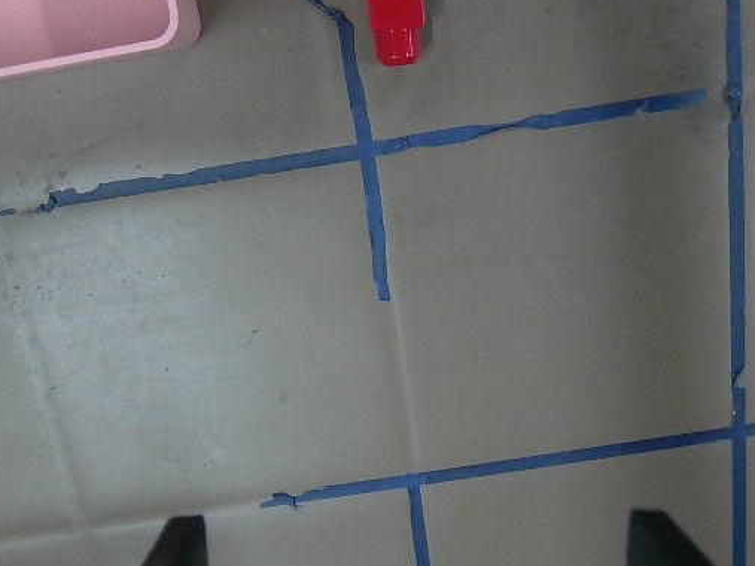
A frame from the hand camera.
Distance from the fingertips to the red block at (396, 9): 12.7 inches.
